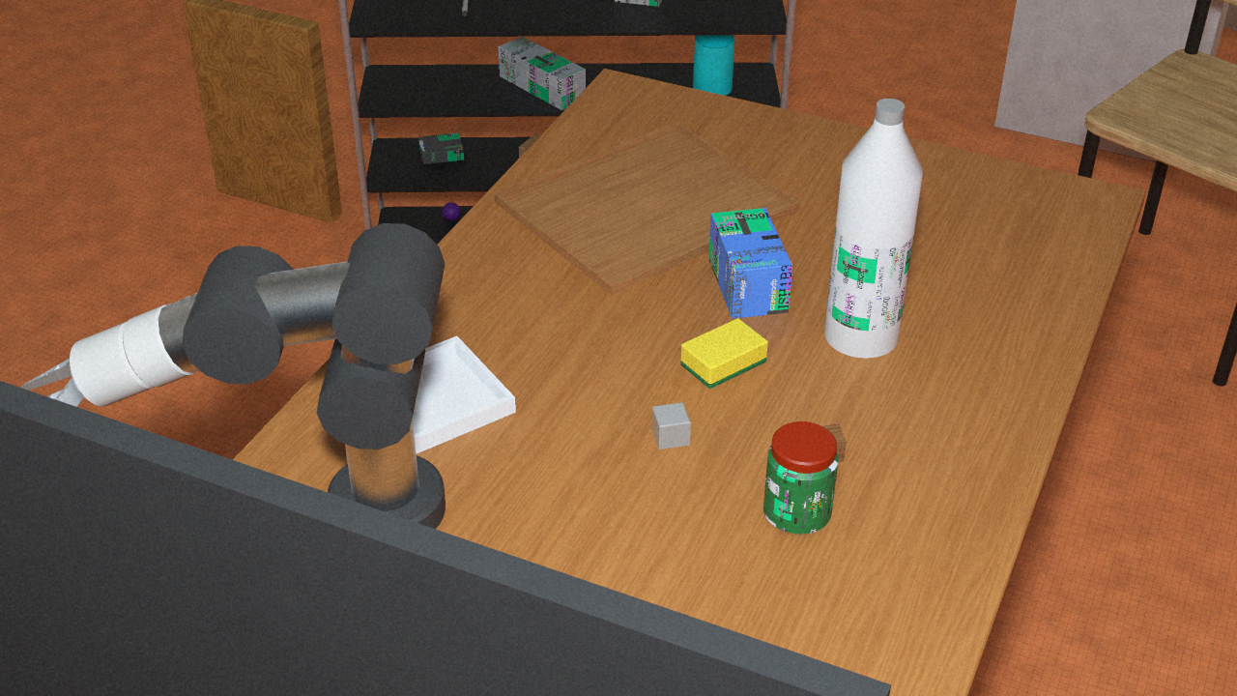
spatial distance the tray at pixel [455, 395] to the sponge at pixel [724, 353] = 1 foot
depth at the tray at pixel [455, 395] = 6 feet
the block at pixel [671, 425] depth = 6 feet
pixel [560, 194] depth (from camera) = 7 feet
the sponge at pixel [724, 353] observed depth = 6 feet
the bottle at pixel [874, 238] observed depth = 6 feet
